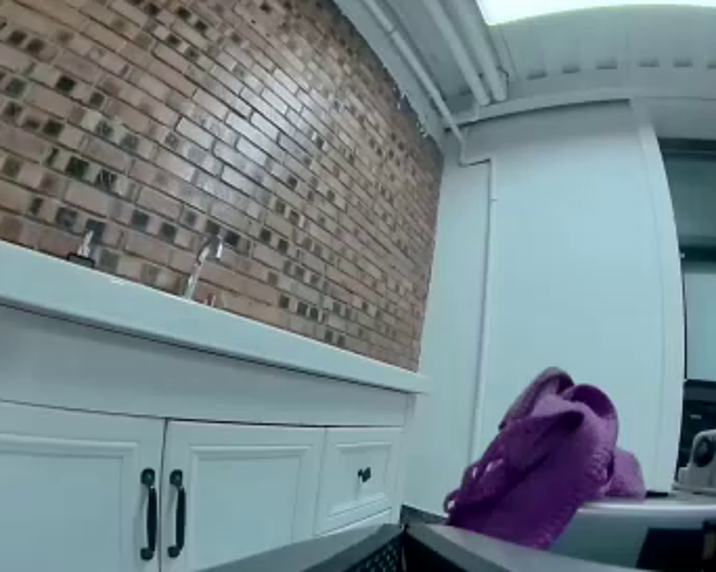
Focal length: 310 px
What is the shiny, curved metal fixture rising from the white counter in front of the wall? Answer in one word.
Faucet
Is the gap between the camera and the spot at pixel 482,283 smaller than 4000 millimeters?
Yes.
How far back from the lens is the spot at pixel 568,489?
About 76 millimeters.
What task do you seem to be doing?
Handling a purple cloth
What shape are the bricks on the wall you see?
Long, thin rectangles
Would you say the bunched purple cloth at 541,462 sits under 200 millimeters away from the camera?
Yes.
